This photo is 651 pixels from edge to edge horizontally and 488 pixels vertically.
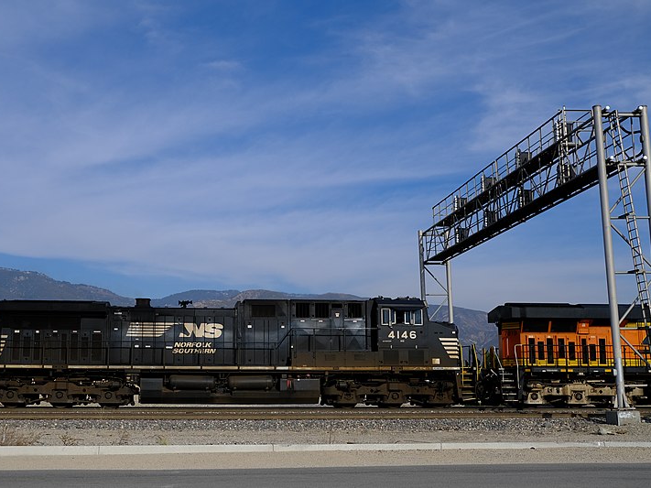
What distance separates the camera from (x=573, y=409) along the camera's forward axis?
22.6 metres

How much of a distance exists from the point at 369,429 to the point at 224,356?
7563 mm

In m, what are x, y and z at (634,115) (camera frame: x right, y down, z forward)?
(8.10, -3.36, 18.77)

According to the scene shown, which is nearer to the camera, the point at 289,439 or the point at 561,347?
the point at 289,439

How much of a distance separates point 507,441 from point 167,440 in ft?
22.6

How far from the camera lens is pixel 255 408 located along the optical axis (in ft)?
74.1

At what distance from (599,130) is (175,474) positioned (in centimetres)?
1417

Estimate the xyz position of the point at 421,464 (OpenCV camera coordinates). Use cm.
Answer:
(144, 331, 1066)

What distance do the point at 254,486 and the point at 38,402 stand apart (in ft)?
51.3

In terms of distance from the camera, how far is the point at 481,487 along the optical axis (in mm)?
8628

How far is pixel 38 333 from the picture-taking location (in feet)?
73.6

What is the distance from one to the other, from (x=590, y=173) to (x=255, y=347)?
11.5m

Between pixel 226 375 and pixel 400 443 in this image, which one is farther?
pixel 226 375

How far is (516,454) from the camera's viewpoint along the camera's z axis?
11.8 m

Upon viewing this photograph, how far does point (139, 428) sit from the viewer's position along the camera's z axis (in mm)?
16566

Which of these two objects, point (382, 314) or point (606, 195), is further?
point (382, 314)

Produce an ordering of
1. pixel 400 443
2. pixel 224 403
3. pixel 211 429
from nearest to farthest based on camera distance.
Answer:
1. pixel 400 443
2. pixel 211 429
3. pixel 224 403

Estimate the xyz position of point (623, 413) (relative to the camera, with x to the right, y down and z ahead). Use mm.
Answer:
(7217, 4099, 17283)

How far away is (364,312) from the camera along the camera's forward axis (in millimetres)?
23674

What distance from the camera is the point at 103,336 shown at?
22540 mm

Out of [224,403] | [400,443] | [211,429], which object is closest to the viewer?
[400,443]

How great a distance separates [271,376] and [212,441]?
8.11 meters

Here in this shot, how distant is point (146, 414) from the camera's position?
18823 millimetres
